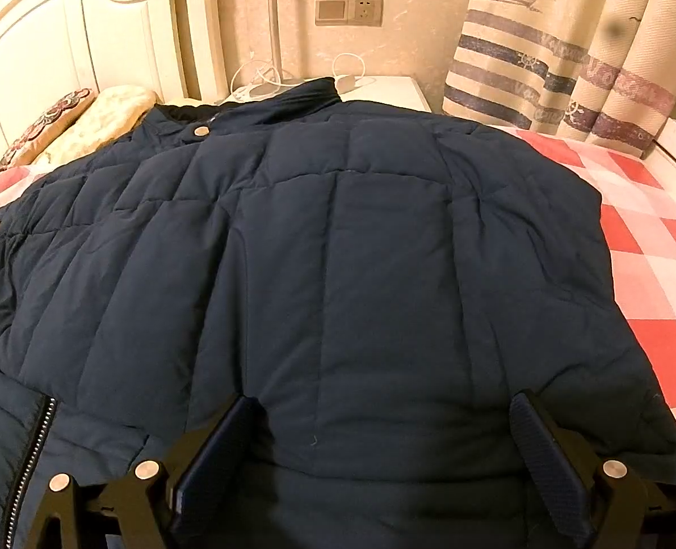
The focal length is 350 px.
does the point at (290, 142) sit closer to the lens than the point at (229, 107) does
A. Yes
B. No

A. Yes

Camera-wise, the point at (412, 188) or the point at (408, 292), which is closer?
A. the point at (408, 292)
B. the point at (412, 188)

A. the point at (408, 292)

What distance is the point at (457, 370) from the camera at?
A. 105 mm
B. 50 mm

A. 105 mm

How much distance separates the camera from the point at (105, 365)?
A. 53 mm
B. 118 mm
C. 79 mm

B. 118 mm

